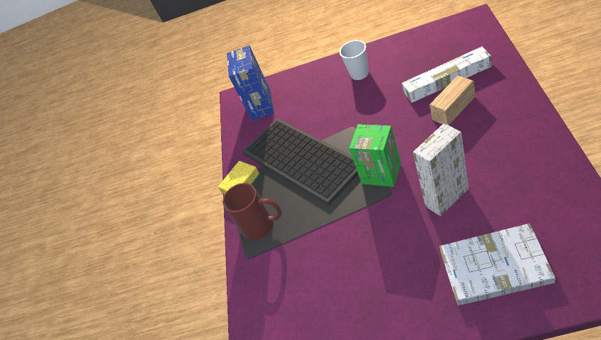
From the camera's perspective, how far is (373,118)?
1.357m

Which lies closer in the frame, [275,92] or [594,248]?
[594,248]

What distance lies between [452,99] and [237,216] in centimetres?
54.1

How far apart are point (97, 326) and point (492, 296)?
1728mm

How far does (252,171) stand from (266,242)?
0.190 m

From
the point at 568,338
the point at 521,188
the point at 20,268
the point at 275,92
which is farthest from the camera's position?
the point at 20,268

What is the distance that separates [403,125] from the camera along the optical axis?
4.309 ft

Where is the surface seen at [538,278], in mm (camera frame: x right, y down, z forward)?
(412, 188, 966)

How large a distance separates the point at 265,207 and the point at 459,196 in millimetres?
407

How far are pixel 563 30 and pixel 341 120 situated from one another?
160.0 cm

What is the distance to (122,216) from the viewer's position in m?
2.571

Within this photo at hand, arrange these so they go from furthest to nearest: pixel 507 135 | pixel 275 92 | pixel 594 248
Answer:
pixel 275 92 > pixel 507 135 > pixel 594 248

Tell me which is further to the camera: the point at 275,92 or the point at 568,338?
the point at 568,338

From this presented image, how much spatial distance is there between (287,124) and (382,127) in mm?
329

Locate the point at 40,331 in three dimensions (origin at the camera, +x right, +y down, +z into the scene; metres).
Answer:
(-1.064, 0.661, 2.288)

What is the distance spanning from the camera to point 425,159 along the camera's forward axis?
3.300ft

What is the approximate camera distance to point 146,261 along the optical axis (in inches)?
92.76

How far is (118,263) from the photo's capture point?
239.4cm

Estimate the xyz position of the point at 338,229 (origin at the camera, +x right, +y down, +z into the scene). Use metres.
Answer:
(0.080, 0.127, 1.181)

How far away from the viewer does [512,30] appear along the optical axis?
8.450ft

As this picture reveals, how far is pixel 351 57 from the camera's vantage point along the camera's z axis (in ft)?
4.799

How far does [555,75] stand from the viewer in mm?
2325
